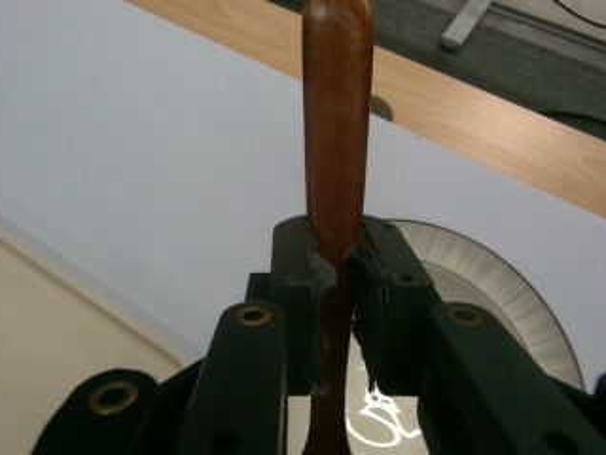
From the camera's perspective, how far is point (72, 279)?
0.837ft

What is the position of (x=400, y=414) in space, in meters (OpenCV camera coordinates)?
(0.052, 0.100, 0.220)

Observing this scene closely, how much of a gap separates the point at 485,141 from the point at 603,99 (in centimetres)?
125.1

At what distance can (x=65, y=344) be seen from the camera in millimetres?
241

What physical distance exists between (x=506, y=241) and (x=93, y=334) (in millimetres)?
274

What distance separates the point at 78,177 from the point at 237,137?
0.120m

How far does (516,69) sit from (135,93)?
134.0 cm

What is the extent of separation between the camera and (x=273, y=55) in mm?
391

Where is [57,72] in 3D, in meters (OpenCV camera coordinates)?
(-0.209, -0.131, 0.344)

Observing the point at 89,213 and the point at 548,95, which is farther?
the point at 548,95

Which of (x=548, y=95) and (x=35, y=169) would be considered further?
(x=548, y=95)

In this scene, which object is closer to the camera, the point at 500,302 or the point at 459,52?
the point at 500,302

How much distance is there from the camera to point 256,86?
344 mm

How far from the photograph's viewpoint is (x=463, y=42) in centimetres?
132.5

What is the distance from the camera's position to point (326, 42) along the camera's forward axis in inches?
2.75

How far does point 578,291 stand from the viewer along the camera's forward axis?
27.2 centimetres

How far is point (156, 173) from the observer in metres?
0.302

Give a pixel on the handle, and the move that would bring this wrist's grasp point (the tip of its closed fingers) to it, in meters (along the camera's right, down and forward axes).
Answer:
[336,124], offset (-0.001, -0.025, -0.038)
